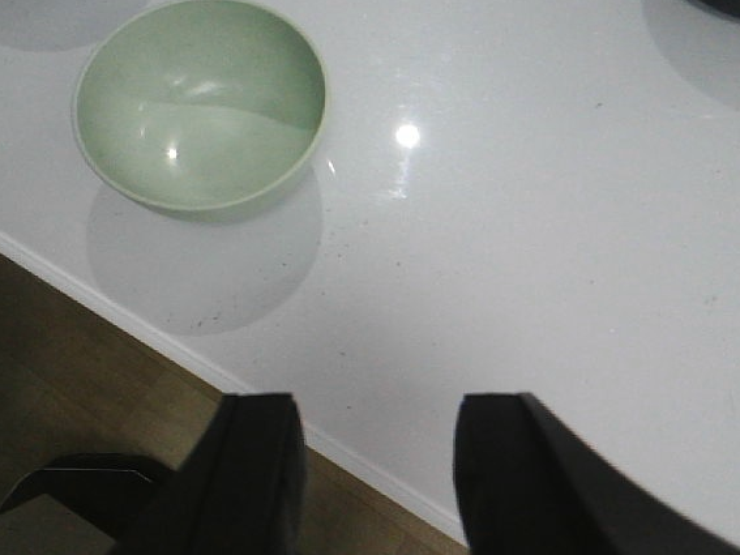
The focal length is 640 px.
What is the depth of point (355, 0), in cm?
43.8
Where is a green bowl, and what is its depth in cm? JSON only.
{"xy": [201, 101], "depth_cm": 39.2}
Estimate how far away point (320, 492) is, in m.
1.05
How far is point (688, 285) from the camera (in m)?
0.37
